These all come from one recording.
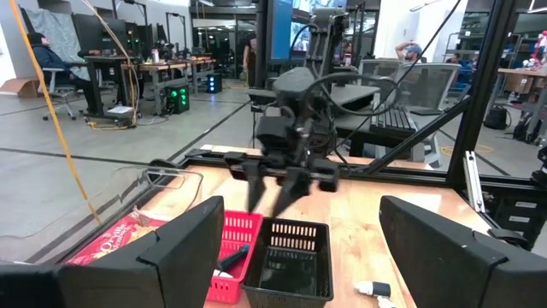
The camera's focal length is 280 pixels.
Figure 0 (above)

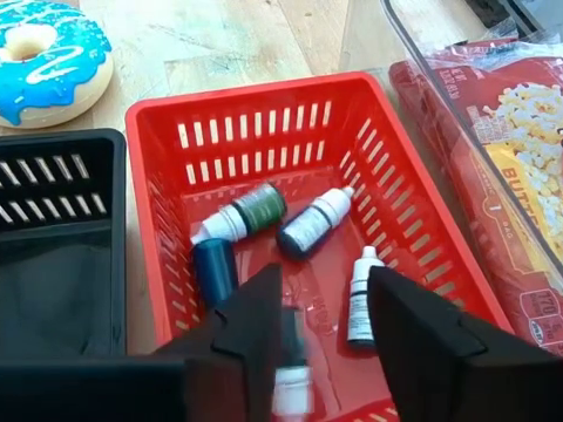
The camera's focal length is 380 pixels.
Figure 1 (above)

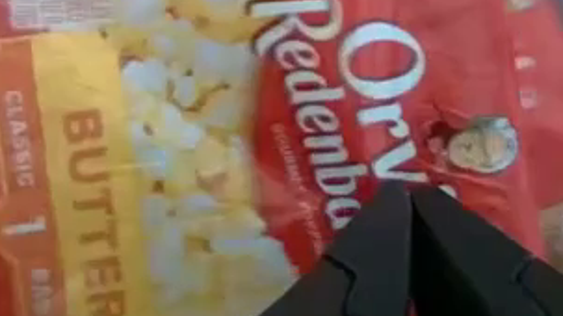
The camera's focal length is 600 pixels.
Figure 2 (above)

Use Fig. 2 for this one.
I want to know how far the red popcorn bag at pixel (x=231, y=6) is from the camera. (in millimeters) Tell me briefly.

Approximately 103 millimetres.

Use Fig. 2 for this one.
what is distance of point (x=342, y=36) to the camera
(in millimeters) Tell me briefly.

Estimated at 105 millimetres.

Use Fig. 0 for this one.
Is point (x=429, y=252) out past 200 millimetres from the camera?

No

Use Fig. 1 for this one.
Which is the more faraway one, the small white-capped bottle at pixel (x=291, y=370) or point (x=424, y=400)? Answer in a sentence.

The small white-capped bottle at pixel (x=291, y=370), it's more distant.

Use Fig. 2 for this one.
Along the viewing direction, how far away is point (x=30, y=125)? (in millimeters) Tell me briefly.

Somewhere near 101 millimetres.

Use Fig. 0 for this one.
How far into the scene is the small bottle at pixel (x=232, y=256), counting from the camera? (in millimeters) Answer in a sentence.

That's 446 millimetres.

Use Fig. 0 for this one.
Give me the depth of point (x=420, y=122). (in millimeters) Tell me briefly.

Looks like 1100 millimetres.

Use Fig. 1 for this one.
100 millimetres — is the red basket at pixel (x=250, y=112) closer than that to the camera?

No

